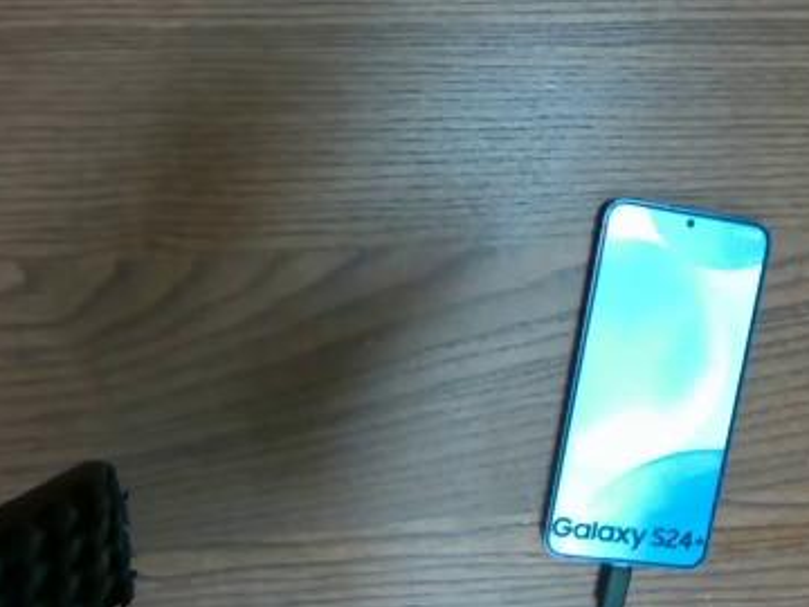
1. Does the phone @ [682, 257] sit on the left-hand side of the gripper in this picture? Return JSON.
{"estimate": false}
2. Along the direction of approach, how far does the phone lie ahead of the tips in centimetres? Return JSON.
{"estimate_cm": 20.5}
